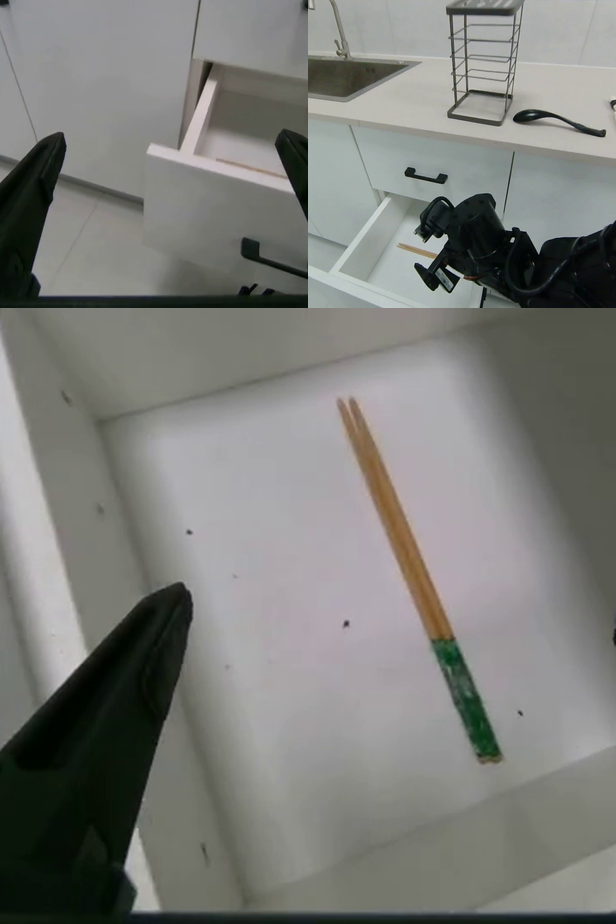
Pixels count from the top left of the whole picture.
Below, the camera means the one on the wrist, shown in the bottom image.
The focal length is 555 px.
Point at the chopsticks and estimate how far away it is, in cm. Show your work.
Position in the image: (419, 580)
Edge pixels: (345, 398), (492, 762)
Span in pixels = sqrt((492 - 345)^2 + (762 - 398)^2) = 393 px
Physical span ≈ 24.4 cm
Distance from the camera = focal length * physical span / span in pixels = 555 * 24.4 / 393 = 34.5 cm
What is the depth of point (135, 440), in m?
0.337
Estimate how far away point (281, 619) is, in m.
0.324
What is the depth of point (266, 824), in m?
0.300
